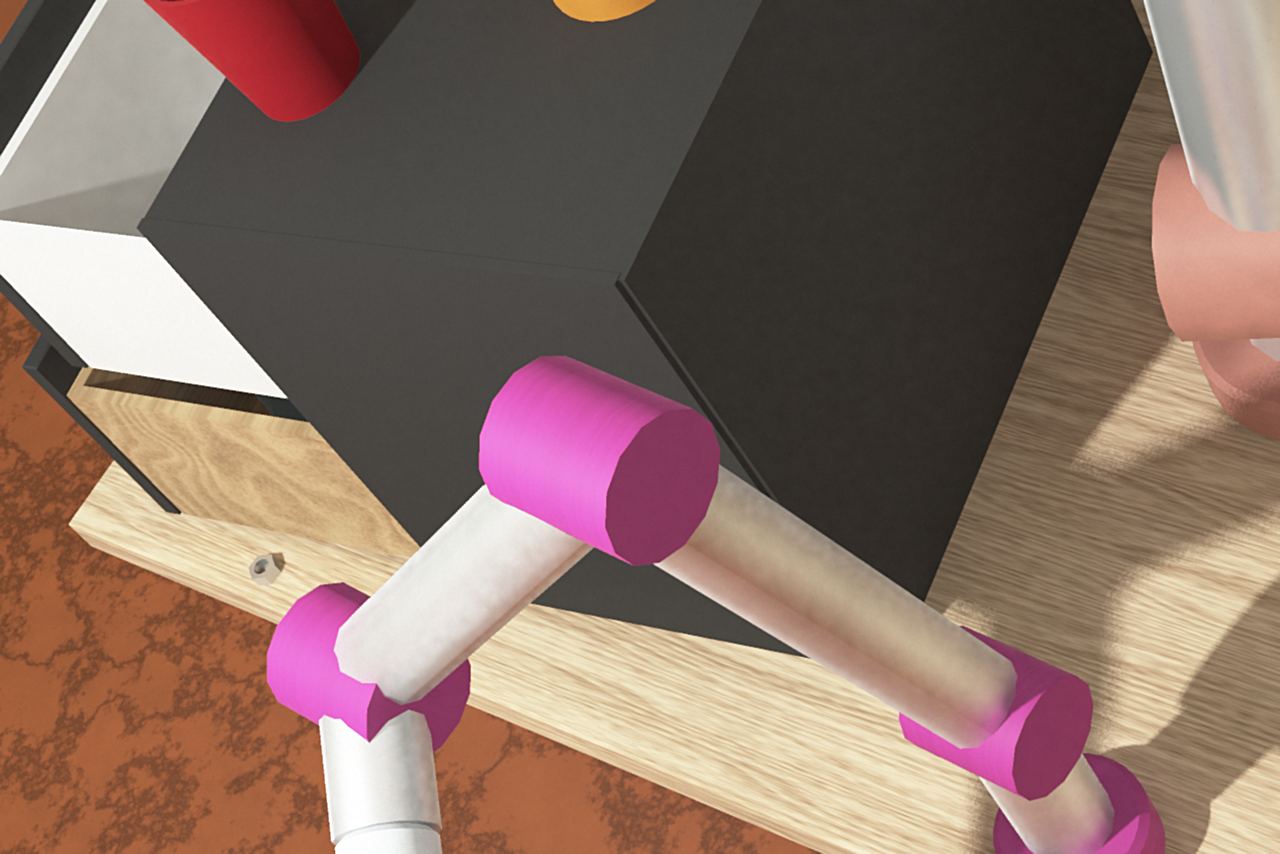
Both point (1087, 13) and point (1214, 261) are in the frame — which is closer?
point (1214, 261)

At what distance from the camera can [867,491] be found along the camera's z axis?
1.44 metres

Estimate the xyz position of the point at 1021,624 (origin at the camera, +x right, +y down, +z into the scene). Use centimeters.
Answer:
(19.5, 10.1, 147.6)

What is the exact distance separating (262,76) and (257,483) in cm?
36.7

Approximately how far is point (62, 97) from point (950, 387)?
1.652 feet

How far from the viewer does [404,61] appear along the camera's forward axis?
1384mm

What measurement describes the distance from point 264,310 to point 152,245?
6.3 centimetres

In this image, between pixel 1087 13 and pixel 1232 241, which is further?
pixel 1087 13

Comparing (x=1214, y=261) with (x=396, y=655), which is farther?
(x=1214, y=261)

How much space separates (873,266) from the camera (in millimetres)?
1420

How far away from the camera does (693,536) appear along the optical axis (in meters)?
1.05

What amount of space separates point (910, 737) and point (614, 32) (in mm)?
350

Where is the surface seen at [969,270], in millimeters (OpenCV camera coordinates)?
(172, -82, 1505)

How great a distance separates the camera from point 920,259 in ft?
4.79

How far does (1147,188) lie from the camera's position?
5.262 feet

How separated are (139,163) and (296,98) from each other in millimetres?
266

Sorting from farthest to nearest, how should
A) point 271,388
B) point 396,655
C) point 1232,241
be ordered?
point 271,388
point 1232,241
point 396,655

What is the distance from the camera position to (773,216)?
1.34 meters

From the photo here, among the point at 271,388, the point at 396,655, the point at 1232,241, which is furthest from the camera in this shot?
the point at 271,388

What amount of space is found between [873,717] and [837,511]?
12.6 cm

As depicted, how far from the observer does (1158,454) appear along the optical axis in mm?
1500

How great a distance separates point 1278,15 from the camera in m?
1.31

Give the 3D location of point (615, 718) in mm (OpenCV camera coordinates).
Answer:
(-13, 157, 1550)
